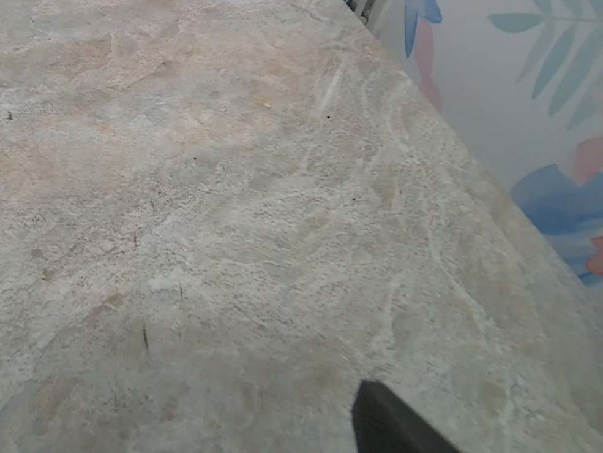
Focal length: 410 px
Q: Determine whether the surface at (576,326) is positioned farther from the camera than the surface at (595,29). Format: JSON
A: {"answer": false}
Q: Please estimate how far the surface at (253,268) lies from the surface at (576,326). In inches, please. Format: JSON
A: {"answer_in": 6.3}
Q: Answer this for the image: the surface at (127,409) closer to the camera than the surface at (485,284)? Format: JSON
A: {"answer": true}
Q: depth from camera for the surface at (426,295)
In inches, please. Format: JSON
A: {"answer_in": 9.6}
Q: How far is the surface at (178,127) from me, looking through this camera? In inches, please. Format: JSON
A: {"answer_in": 10.2}
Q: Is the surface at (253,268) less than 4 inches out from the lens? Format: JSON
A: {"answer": false}
